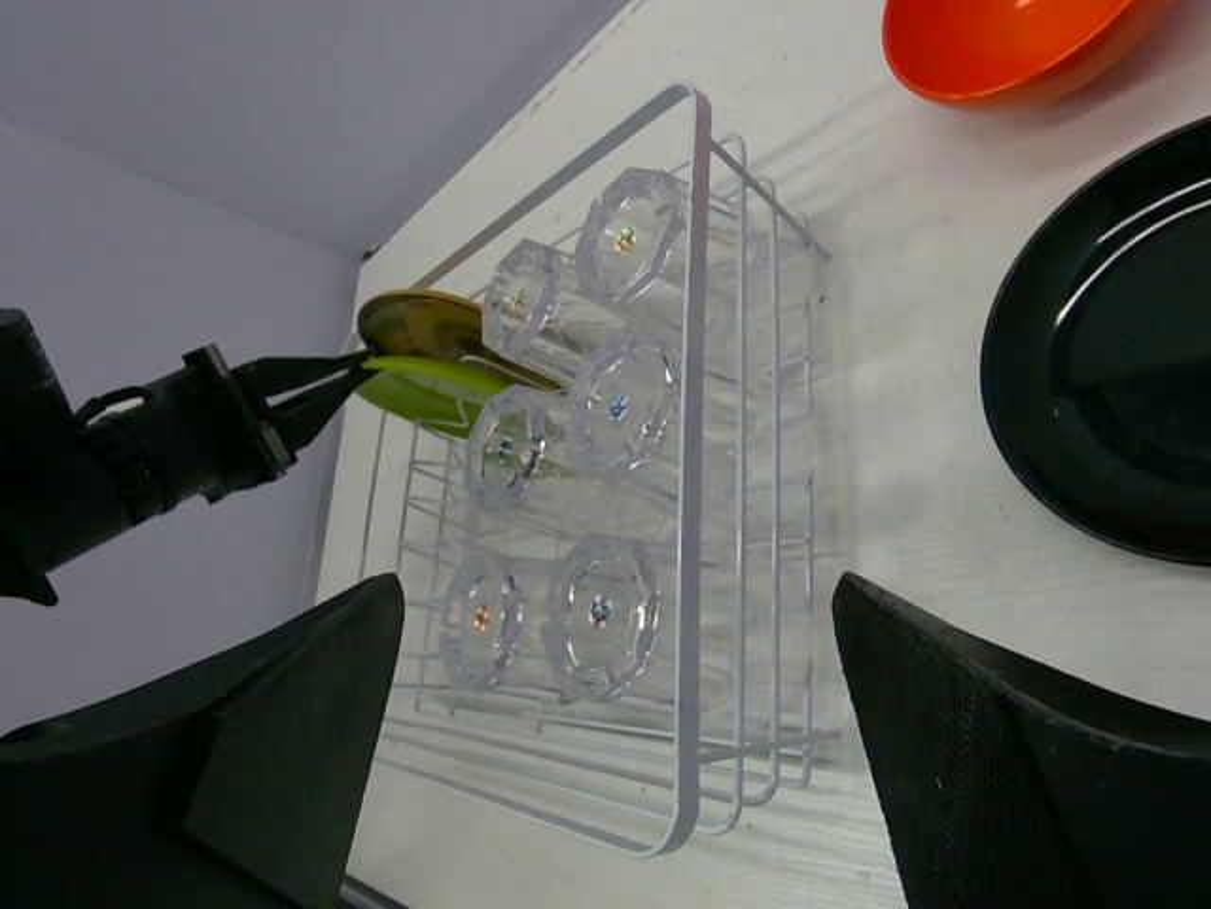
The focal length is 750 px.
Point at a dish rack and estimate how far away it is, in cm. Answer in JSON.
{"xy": [632, 777], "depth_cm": 40.4}
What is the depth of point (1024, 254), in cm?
28.2
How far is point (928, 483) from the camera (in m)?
0.315
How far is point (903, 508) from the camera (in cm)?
32.1
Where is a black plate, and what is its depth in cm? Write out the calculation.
Pixel: (1094, 370)
Endpoints: (1095, 180), (1095, 534)
Apparent size = 534 - 180 = 354 px
Actual size: about 12.8 cm
Depth = focal length * actual size / apparent size = 750 * 12.8 / 354 = 27.1 cm
